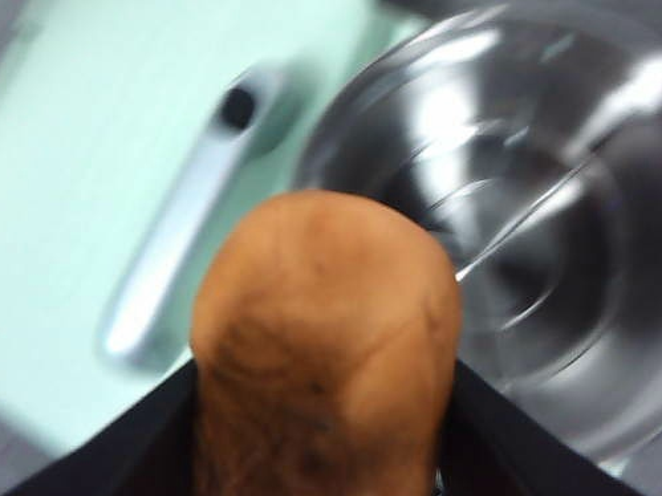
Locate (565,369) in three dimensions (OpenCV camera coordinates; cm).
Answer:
(8.2, 4.3, 21.4)

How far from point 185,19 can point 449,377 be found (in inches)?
9.57

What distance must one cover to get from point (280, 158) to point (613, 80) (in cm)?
13.8

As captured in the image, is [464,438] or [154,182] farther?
[154,182]

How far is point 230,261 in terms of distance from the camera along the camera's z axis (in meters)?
0.108

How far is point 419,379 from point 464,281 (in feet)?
0.444

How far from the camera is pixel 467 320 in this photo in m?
0.227

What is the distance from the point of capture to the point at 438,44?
0.210 meters

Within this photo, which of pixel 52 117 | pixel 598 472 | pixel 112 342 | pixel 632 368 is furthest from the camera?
pixel 52 117

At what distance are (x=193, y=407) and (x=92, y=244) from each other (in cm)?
20.0

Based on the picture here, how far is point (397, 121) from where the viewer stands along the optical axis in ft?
0.715

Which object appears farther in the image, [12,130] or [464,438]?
[12,130]

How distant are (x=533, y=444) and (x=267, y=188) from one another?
7.93 inches

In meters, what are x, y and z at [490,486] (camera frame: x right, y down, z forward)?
(0.022, 0.033, 0.086)

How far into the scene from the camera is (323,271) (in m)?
0.104

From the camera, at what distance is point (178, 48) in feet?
0.931

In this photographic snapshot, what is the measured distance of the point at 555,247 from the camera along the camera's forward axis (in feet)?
0.726

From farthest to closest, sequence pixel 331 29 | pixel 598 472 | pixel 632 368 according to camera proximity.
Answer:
pixel 331 29, pixel 632 368, pixel 598 472

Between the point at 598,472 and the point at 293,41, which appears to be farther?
the point at 293,41

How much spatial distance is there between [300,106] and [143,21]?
9.6 centimetres

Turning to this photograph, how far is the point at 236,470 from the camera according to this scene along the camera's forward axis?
0.316ft

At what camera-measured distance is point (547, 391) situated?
21.4 centimetres

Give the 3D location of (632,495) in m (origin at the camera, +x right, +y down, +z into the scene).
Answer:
(0.037, 0.030, 0.075)
